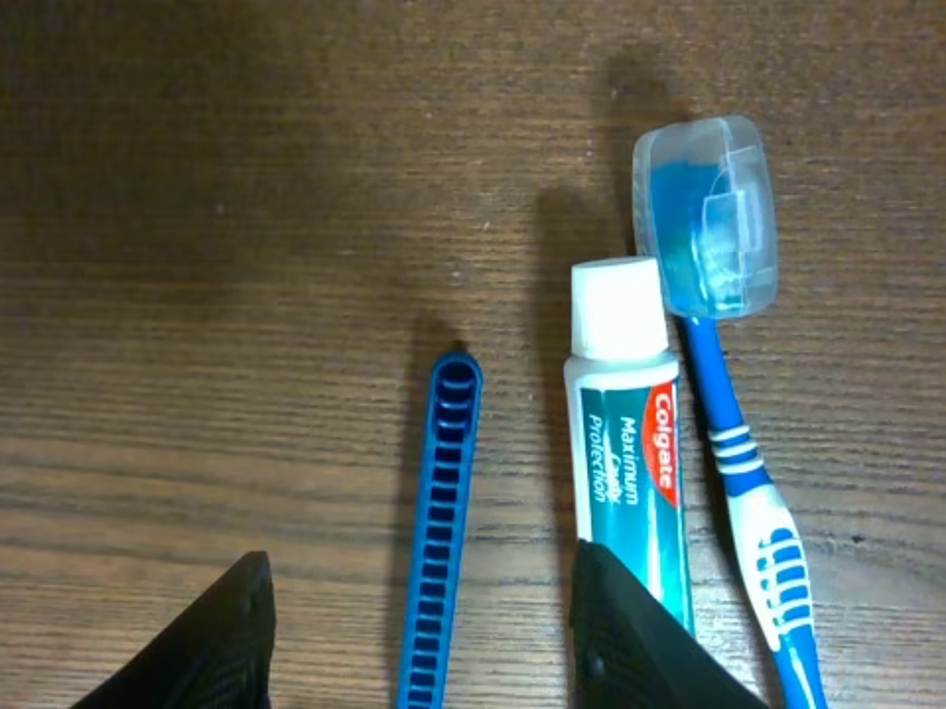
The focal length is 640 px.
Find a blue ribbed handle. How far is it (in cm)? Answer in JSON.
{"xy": [454, 402], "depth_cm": 13.5}
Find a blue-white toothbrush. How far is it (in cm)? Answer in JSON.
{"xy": [704, 213], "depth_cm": 11.4}
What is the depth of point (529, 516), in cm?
14.6
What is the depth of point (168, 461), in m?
0.148
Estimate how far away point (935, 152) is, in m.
0.131
